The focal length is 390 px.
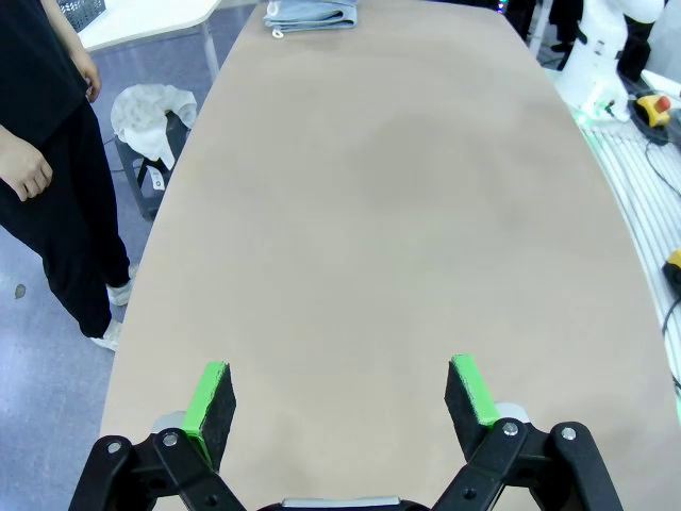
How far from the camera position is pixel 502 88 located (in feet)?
1.84

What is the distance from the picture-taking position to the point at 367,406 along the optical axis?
314mm

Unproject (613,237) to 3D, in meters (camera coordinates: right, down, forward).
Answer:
(0.347, -0.032, 0.401)

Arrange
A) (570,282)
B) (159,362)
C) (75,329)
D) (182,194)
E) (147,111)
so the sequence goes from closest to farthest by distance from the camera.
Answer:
(159,362) → (570,282) → (182,194) → (147,111) → (75,329)

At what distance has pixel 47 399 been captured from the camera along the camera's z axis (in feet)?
3.73

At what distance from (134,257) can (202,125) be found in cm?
116.6

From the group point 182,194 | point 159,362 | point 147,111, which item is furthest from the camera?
point 147,111

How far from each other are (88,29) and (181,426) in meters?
1.29

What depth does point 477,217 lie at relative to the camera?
41.7 cm

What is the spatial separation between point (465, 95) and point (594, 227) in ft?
0.93

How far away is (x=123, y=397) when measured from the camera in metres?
0.32

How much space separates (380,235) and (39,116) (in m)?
0.71

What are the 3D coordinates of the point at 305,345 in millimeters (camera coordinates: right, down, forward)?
(-30, 75, 344)

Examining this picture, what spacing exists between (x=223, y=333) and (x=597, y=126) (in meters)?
0.90

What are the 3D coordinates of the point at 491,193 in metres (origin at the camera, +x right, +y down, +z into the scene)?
(0.184, -0.084, 0.437)

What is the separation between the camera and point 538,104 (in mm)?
542

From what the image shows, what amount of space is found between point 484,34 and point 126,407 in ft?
2.88

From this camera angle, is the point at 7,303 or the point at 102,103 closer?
the point at 7,303

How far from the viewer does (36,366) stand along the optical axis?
1.20 meters

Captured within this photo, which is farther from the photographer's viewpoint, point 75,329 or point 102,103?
point 102,103

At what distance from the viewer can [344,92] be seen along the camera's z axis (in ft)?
1.80

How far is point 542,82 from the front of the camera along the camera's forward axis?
1.906 feet

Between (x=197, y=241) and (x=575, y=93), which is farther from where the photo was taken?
(x=575, y=93)
